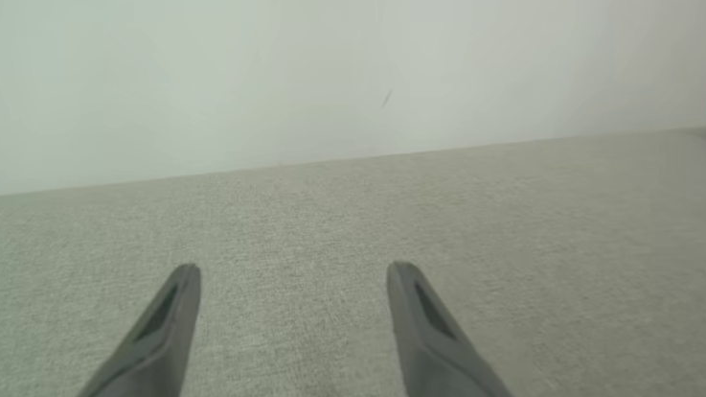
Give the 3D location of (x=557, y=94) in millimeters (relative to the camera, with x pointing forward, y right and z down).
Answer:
(626, 249, -125)

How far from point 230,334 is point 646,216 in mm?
252

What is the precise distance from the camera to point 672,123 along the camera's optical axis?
2.341ft

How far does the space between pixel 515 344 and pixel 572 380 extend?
0.023 m

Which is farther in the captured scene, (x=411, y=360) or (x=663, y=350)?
(x=663, y=350)

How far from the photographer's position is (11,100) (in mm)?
412

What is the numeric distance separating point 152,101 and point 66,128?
90mm

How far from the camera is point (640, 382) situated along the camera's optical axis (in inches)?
6.91

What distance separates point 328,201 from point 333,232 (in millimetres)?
42

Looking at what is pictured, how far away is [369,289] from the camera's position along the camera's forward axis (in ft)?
0.693

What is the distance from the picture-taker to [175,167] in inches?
19.47

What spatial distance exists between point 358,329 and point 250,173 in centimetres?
18.6

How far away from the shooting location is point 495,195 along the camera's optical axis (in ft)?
1.014

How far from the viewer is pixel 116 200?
29.2cm

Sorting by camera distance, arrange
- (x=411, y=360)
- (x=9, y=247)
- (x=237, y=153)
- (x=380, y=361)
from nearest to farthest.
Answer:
1. (x=411, y=360)
2. (x=380, y=361)
3. (x=9, y=247)
4. (x=237, y=153)

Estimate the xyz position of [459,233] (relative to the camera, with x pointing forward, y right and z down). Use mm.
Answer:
(261, 57, 20)

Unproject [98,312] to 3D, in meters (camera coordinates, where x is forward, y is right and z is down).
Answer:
(0.183, -0.110, 0.048)

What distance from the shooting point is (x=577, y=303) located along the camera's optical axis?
21.3 centimetres

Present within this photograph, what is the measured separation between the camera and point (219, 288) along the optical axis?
204 millimetres

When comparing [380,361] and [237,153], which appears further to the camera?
[237,153]

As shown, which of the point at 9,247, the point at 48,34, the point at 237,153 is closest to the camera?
the point at 9,247

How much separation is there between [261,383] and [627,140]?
395 millimetres

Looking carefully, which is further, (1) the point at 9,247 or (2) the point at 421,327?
(1) the point at 9,247
